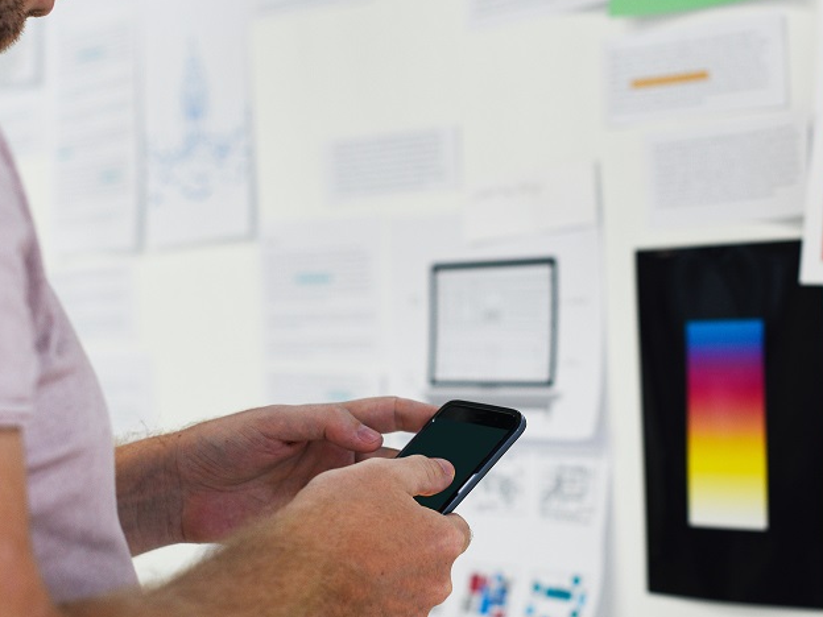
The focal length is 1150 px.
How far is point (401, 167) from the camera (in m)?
1.127
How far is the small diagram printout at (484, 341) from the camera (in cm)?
106.4
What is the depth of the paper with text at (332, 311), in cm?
118.0
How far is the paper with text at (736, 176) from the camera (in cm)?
93.6
